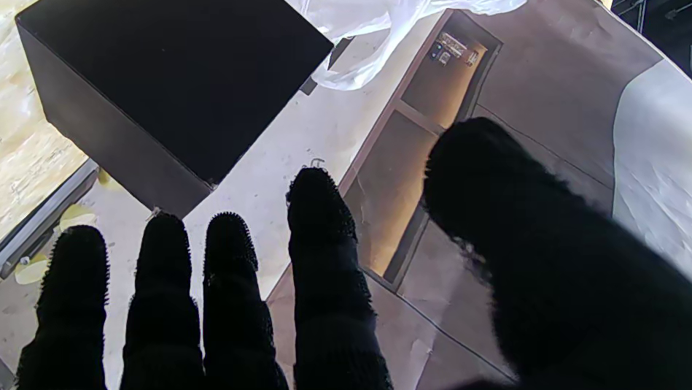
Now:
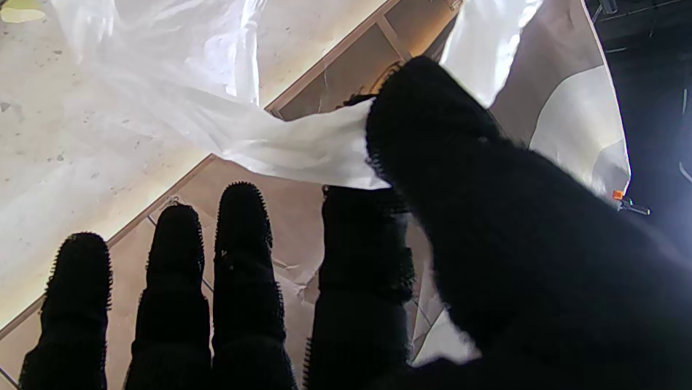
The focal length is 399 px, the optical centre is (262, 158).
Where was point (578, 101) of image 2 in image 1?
[653, 101]
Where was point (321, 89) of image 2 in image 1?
[359, 196]
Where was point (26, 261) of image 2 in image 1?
out of view
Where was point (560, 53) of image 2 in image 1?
[609, 63]
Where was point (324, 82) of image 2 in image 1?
[359, 188]
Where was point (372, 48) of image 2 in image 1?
[400, 136]
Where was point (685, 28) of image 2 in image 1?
out of view
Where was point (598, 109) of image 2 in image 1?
[681, 102]
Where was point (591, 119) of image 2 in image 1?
[678, 115]
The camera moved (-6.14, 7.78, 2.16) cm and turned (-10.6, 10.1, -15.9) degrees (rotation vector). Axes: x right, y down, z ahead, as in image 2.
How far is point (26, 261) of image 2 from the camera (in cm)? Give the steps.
In image 1: out of view, so can't triangulate
Estimated depth ≈ 45.6 cm
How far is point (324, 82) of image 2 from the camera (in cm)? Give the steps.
In image 1: (359, 188)
Lens distortion: small
Corrected for the turn = (359, 188) rotated by (10.6, -10.1, 15.9) degrees = (286, 130)
Parallax in y = 130 - 82 = 48 px
Pixels from centre = 130 - 158 = -28 px
Depth = (focal length · move down - pixels from centre · move ahead) / parallax = (399 · 7.78 - (-28) · 2.16) / 48 = (3104.22 - (-60.48)) / 48 = 3164.7 / 48 = 65.9 cm
